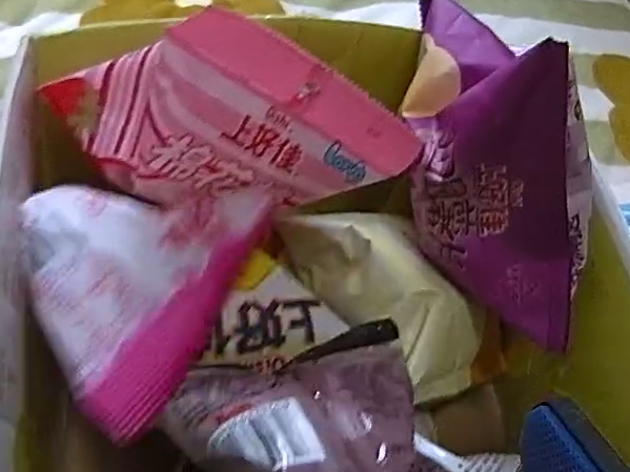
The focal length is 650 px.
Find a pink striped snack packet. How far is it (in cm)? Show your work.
Pixel: (221, 105)
Edge pixels: (228, 193), (229, 11)
Span in the image = √((229 - 228)² + (193 - 11)²) = 182 px
True span ≈ 6.8 cm
Depth = focal length × true span / span in the image = 650 × 6.8 / 182 = 24.3 cm
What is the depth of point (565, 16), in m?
0.954
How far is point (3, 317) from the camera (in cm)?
20.8
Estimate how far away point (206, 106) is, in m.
0.230
